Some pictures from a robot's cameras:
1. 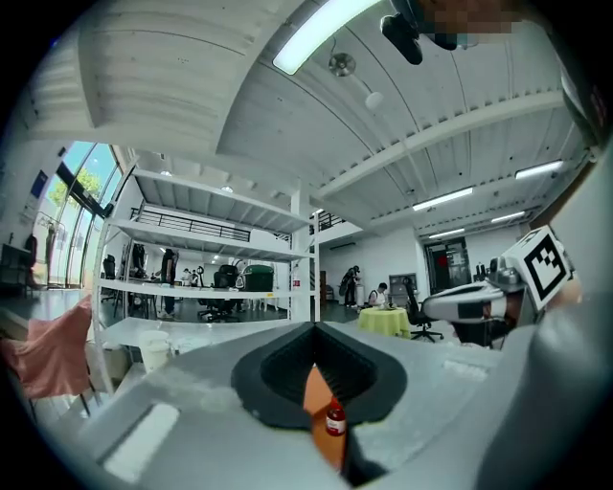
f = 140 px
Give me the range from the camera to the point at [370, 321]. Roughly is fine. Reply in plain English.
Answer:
Around 1.6 meters.
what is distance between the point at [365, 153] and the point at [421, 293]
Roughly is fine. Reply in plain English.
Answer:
Close to 4.1 meters.
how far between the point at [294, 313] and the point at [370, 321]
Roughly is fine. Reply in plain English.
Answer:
It comes to 1.0 meters.
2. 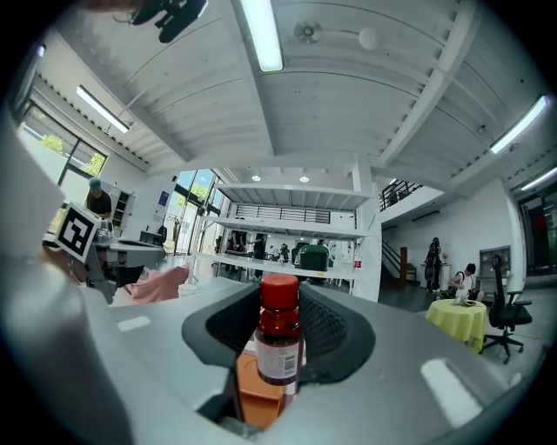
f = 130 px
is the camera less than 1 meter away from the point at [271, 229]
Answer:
no
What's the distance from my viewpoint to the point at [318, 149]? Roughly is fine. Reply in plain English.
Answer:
It's roughly 2.0 meters from the lens.
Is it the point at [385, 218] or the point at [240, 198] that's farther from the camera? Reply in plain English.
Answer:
The point at [385, 218], I'd say.
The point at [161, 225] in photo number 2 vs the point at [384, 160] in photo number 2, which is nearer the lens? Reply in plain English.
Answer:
That would be the point at [384, 160] in photo number 2.
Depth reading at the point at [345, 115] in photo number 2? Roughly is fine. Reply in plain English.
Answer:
I'd say 1.3 meters.
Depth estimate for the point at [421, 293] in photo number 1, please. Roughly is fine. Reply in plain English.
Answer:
About 3.6 meters from the camera.
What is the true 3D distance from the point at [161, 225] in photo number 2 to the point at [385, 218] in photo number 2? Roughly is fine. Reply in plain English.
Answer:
It's about 7.8 meters.
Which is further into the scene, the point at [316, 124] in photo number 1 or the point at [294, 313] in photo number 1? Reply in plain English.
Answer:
The point at [294, 313] in photo number 1 is further away.
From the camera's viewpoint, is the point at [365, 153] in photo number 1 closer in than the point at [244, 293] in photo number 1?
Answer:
no
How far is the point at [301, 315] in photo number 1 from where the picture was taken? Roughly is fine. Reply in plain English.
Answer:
Roughly 1.9 meters.
